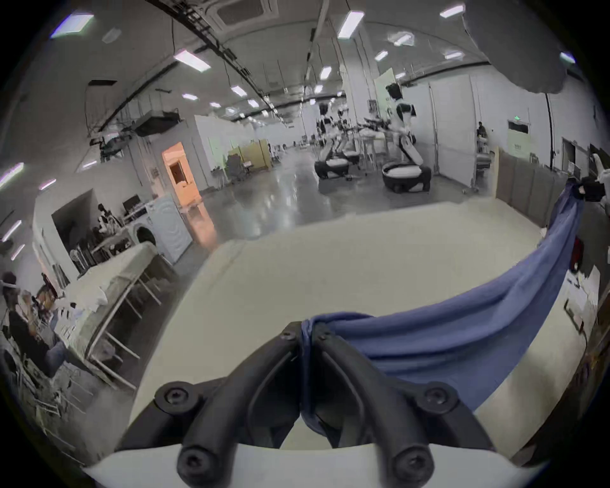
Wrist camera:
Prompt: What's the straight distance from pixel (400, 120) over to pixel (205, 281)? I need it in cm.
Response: 264.8cm

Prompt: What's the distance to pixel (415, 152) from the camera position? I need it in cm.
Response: 199.7cm

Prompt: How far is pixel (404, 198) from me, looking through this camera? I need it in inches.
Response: 84.2in

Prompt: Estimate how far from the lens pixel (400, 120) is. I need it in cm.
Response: 175.4cm

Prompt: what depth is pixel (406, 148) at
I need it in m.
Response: 2.007m

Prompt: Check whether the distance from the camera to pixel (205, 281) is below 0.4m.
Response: Nope

